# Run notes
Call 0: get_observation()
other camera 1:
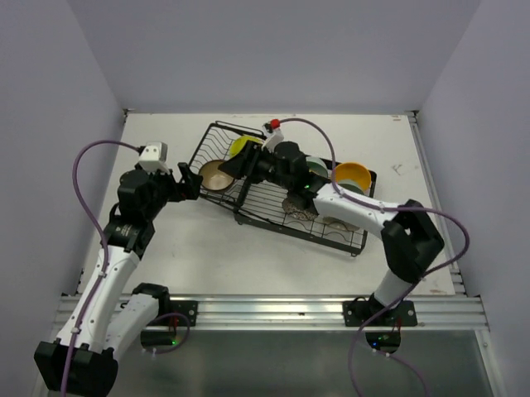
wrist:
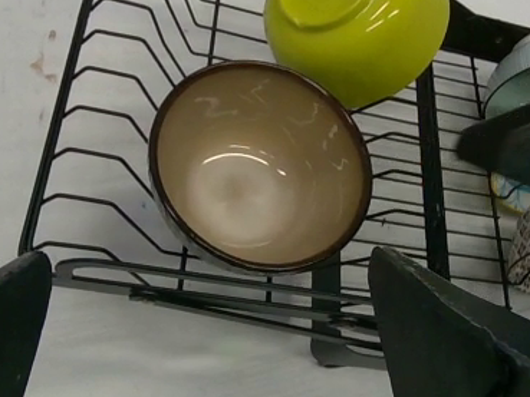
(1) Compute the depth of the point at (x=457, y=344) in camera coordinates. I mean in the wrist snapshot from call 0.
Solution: 3.7 in.
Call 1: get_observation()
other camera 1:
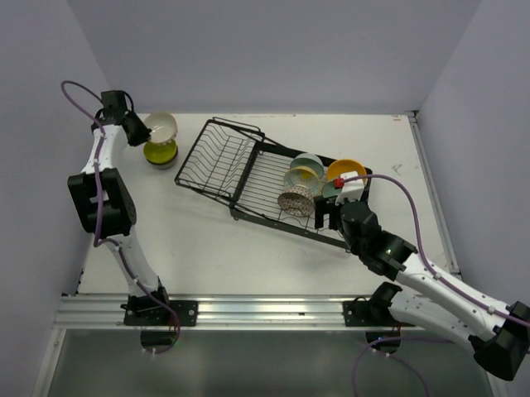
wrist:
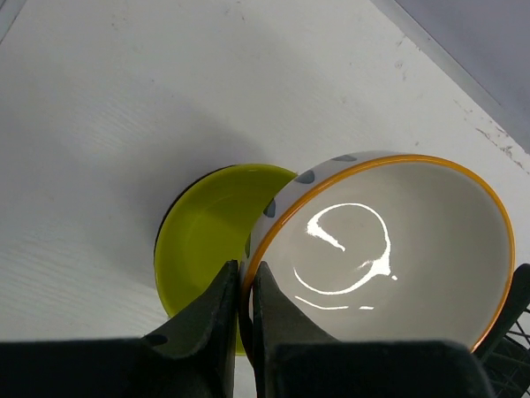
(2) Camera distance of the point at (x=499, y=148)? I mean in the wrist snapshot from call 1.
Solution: Estimated at 14.2 in.
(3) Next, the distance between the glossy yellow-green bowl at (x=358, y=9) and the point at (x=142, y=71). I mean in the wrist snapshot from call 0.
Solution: It comes to 7.7 in.
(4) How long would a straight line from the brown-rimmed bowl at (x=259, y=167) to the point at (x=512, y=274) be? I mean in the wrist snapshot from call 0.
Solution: Roughly 9.0 in in a straight line.
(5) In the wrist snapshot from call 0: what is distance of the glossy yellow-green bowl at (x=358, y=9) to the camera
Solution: The glossy yellow-green bowl at (x=358, y=9) sits about 11.1 in away.
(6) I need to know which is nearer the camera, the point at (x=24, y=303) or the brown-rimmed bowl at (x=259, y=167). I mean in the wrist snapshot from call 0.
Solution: The point at (x=24, y=303), by the look of it.
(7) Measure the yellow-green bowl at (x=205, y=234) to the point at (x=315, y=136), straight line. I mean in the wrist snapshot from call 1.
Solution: My estimate is 5.0 in.
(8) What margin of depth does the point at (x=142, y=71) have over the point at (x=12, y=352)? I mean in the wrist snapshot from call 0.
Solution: The gap is 11.8 in.
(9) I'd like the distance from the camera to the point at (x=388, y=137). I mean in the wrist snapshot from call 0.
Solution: 17.9 in.
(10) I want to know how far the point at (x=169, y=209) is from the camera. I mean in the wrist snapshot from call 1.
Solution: The camera is 10.1 in from the point at (x=169, y=209).
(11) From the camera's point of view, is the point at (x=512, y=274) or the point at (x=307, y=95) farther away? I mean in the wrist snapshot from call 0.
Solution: Probably the point at (x=512, y=274).
